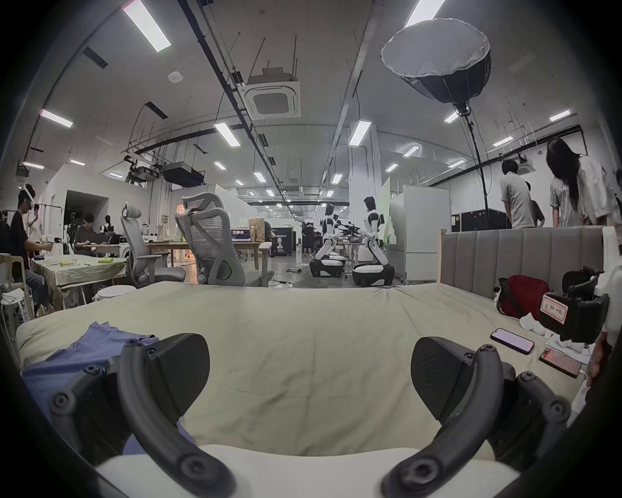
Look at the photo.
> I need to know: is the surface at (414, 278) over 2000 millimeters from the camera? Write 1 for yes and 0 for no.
1
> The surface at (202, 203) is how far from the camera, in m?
~0.921 meters.
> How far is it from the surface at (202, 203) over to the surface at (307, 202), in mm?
~6513 millimeters.
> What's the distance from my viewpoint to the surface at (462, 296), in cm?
~73.0 centimeters.
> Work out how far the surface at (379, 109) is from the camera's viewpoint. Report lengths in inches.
~169.9 inches.
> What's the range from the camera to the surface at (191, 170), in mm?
~5276 millimeters.
